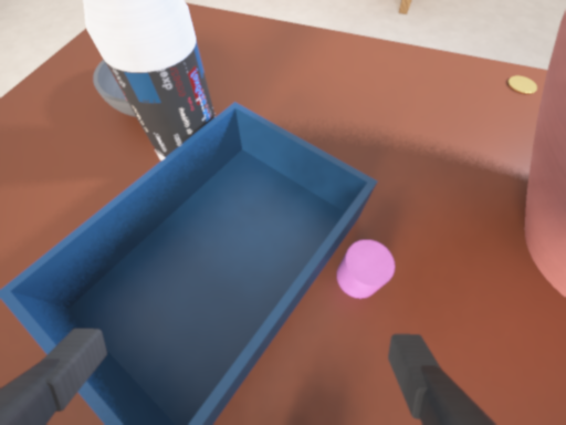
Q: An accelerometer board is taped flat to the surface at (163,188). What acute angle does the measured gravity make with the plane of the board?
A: About 0°
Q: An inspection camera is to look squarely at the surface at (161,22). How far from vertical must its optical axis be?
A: About 66°
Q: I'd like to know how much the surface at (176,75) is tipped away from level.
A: About 90°
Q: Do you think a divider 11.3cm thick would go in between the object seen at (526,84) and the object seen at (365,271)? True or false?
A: True
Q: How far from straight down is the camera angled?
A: About 29°
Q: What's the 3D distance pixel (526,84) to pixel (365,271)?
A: About 27.8cm
